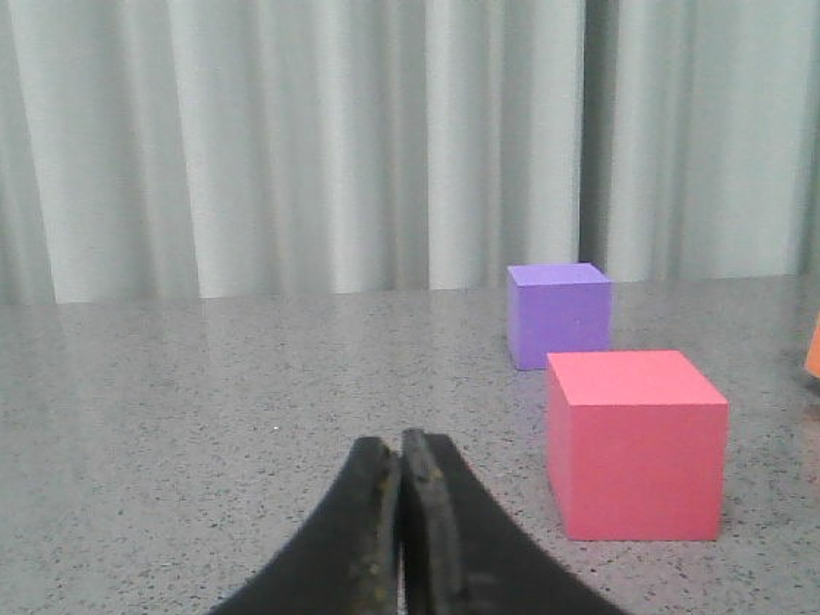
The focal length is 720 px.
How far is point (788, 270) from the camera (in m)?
0.708
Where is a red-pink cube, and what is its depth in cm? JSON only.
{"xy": [637, 419], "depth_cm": 27.8}
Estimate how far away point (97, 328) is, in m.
0.633
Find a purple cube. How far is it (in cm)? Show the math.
Location: (559, 301)
Edges: (509, 316), (609, 316)
Apparent size = 609 - 509 = 100 px
Physical size ≈ 6.5 cm
Distance from the camera = focal length × physical size / apparent size = 720 × 6.5 / 100 = 46.8 cm
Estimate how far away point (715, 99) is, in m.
0.691
